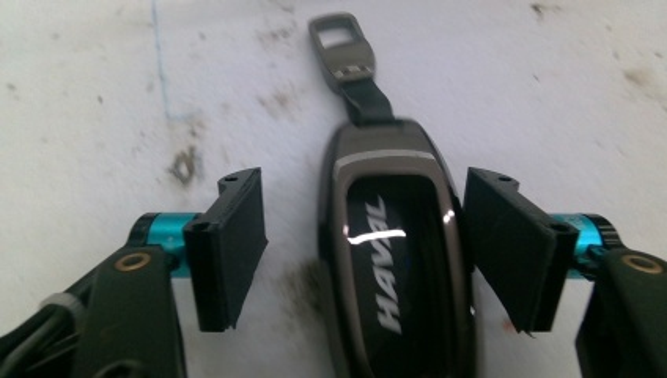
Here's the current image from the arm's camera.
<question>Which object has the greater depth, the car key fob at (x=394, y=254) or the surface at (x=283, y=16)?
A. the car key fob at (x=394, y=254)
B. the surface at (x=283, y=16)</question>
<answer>B</answer>
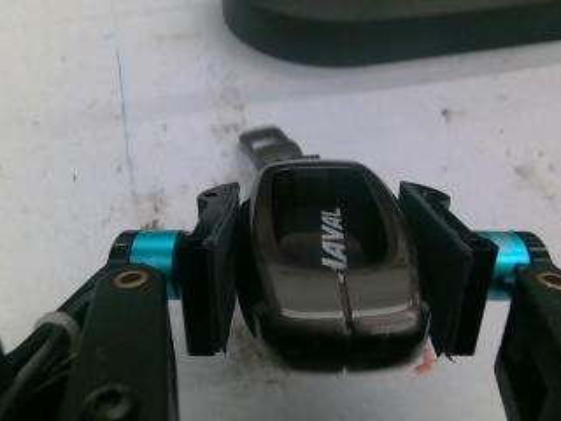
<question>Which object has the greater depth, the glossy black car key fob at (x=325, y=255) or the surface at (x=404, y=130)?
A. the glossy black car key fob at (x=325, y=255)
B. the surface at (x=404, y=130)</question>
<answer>B</answer>
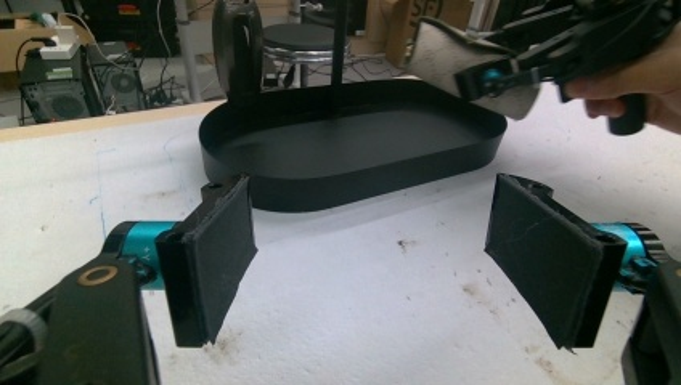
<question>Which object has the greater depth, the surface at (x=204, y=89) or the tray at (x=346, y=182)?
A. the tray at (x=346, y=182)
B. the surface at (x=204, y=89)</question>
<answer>B</answer>
